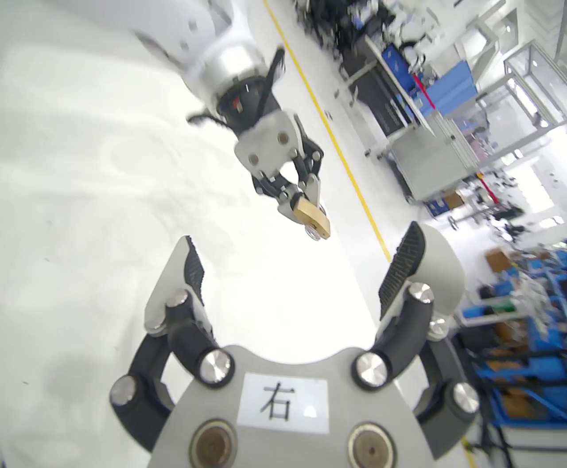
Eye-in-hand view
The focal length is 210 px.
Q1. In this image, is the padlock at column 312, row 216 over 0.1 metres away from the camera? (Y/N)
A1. Y

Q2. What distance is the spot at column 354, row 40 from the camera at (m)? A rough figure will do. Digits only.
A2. 3.8

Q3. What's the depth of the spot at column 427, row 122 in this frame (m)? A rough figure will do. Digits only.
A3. 2.5

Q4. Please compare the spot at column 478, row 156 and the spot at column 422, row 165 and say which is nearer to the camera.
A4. spot at column 478, row 156

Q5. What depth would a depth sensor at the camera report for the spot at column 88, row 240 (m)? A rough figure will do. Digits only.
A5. 0.3

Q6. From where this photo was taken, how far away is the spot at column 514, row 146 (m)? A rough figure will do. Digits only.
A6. 2.2

